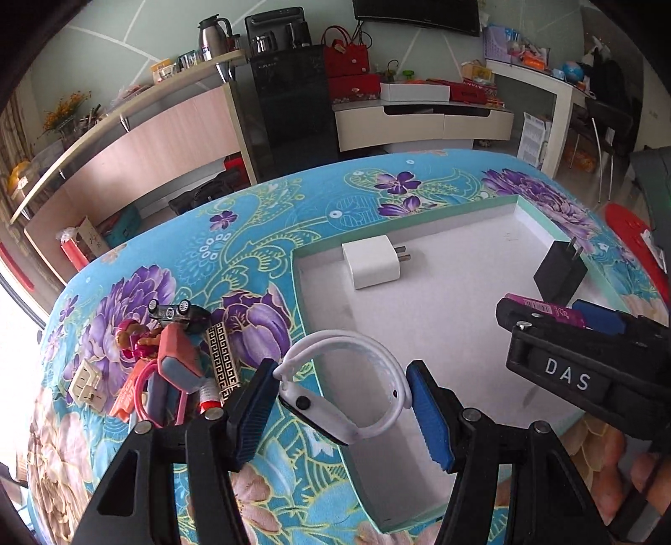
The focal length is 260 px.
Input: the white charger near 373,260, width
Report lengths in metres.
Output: 0.044 metres.
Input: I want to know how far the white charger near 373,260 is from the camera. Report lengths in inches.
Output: 8.3 inches.
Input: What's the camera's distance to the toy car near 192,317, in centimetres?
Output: 20.2 centimetres.
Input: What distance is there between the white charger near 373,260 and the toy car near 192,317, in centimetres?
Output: 16.7 centimetres.
